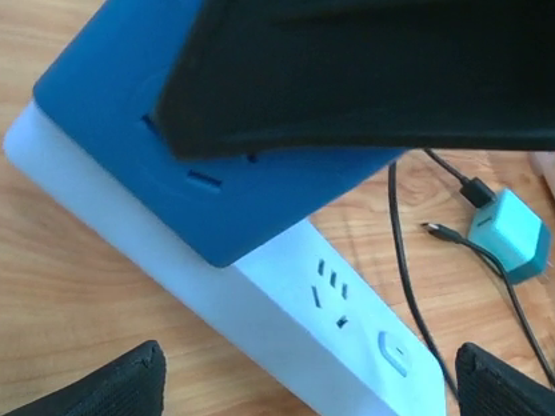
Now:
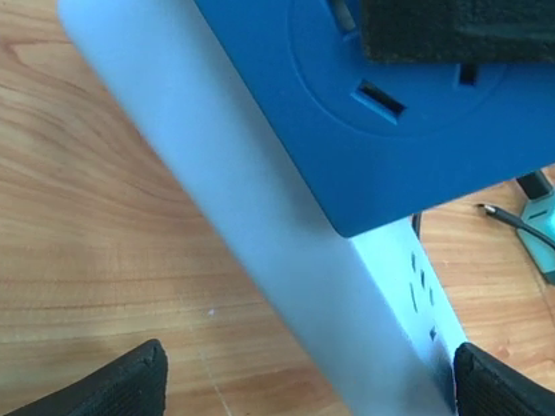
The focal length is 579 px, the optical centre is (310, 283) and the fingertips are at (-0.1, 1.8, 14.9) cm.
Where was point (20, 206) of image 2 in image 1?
out of view
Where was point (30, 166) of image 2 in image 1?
out of view
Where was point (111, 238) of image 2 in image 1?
[66, 312]
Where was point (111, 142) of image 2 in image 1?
[55, 230]
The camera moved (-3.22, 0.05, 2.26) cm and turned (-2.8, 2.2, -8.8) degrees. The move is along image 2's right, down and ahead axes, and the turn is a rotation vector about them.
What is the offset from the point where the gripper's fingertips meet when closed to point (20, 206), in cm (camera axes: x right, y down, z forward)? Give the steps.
In image 1: out of view, so can't triangulate
Estimated depth ≈ 15.3 cm
Right of the camera = (x - centre x) × depth / focal length = (20 - 310) × 15.3 / 579 = -7.7 cm
Down from the camera = (y - centre y) × depth / focal length = (206 - 283) × 15.3 / 579 = -2.0 cm
From the fingertips = (right, down, depth) - fingertips = (-7.7, -2.0, 15.3) - (-0.1, 1.8, 14.9) = (-7.6, -3.8, 0.4) cm
Between the fingers? no
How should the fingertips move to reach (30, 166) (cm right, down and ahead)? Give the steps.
In image 1: out of view, so can't triangulate
Estimated depth ≈ 15.7 cm
Right of the camera = (x - centre x) × depth / focal length = (30 - 310) × 15.7 / 579 = -7.6 cm
Down from the camera = (y - centre y) × depth / focal length = (166 - 283) × 15.7 / 579 = -3.2 cm
From the fingertips = (right, down, depth) - fingertips = (-7.6, -3.2, 15.7) - (-0.1, 1.8, 14.9) = (-7.5, -5.0, 0.8) cm
Between the fingers? no
